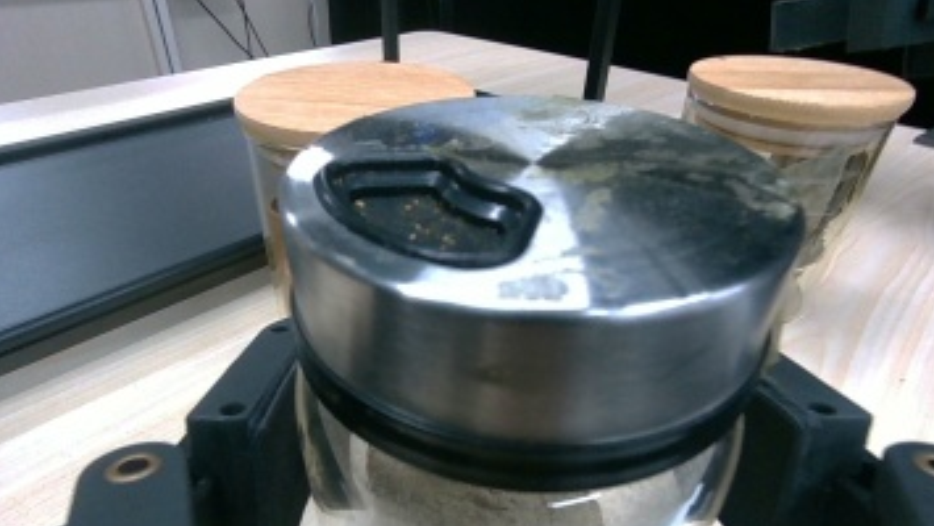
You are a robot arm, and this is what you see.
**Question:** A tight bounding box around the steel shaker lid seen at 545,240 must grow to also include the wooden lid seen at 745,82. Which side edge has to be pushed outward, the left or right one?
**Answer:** Right

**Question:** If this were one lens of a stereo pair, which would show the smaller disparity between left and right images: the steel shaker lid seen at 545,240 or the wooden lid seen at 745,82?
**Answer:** The wooden lid

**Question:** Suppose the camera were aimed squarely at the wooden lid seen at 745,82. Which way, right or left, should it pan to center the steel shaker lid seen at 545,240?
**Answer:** Left

